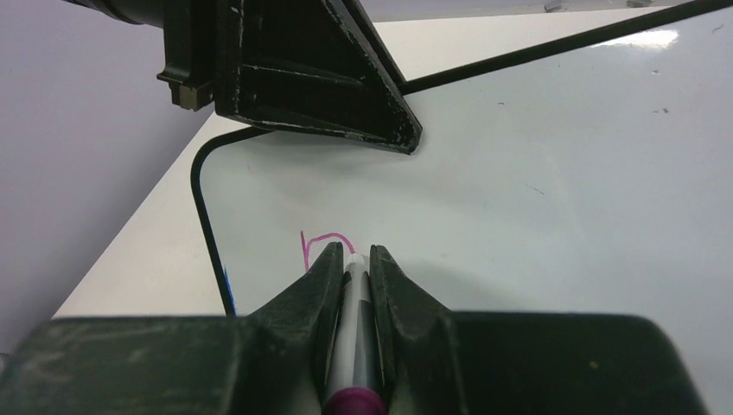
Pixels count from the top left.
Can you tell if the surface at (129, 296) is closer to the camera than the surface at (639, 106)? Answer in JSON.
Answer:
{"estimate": false}
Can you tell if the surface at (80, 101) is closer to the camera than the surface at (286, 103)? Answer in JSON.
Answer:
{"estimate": false}
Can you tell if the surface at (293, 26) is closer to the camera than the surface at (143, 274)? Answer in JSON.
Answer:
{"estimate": true}
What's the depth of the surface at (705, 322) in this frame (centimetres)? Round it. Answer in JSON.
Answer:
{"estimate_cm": 14}
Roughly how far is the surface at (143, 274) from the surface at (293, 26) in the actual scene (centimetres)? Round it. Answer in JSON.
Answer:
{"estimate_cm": 48}
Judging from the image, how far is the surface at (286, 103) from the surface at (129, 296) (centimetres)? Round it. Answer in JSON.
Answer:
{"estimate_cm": 46}
